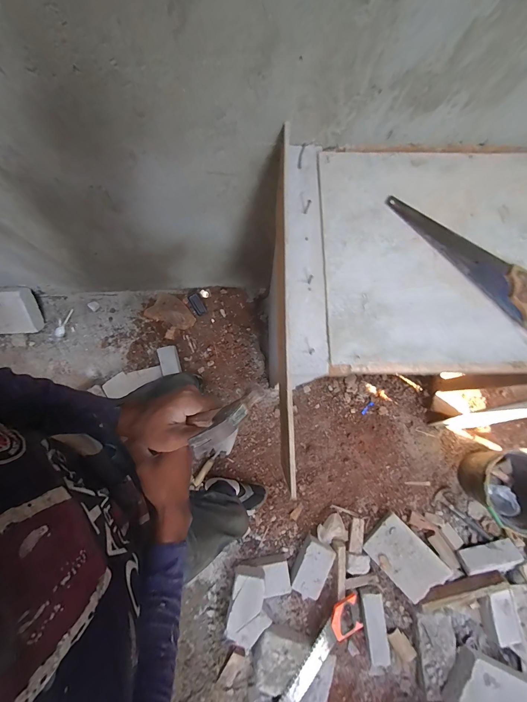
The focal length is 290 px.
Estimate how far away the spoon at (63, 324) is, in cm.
141.4
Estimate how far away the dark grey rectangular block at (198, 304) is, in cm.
137.2
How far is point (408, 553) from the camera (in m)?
1.190
